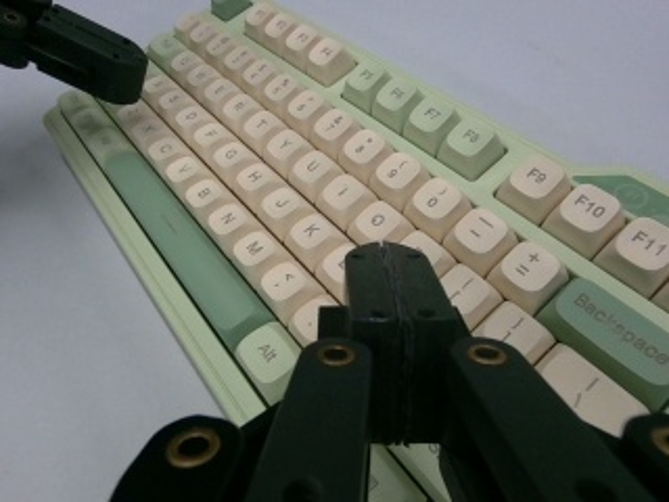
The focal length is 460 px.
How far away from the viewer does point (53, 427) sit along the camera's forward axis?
16.7cm

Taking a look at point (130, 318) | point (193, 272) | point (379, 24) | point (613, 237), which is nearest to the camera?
point (613, 237)

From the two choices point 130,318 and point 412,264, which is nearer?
point 412,264

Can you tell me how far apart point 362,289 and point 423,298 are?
0.038 feet

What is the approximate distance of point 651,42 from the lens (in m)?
0.23

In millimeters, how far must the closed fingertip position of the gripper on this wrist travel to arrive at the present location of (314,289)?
40

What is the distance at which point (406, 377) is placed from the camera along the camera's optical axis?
7.6 cm

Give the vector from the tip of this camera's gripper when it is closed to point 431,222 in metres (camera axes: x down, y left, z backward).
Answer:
(-0.018, -0.022, -0.038)

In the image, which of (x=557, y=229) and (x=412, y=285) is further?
(x=557, y=229)

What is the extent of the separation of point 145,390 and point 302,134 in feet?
0.39

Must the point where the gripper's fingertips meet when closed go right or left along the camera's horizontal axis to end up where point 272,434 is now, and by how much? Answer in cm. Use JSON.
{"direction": "left", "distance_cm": 1.8}

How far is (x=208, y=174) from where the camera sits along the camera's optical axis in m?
0.19

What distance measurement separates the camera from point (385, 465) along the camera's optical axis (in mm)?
111

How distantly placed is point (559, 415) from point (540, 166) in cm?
11.1

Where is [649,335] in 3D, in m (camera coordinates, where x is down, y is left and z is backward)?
(0.022, -0.081, -0.115)

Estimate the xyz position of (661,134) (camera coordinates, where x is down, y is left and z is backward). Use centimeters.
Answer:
(-5.1, -14.3, -19.4)

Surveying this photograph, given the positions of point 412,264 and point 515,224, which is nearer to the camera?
point 412,264

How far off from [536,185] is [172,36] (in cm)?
21.7

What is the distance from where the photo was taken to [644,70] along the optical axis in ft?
0.72

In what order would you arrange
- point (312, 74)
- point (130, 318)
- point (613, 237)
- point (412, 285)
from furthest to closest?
point (312, 74)
point (130, 318)
point (613, 237)
point (412, 285)

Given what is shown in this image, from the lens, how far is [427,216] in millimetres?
150

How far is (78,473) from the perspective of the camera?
0.16 m

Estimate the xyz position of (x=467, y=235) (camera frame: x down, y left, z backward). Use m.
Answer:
(-0.005, -0.042, -0.143)

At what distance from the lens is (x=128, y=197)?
7.57 inches

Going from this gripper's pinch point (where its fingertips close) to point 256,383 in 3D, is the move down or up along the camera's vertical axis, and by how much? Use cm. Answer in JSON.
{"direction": "down", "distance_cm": 3.1}

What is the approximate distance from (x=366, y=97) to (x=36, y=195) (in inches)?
7.27

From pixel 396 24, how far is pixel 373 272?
0.23 m
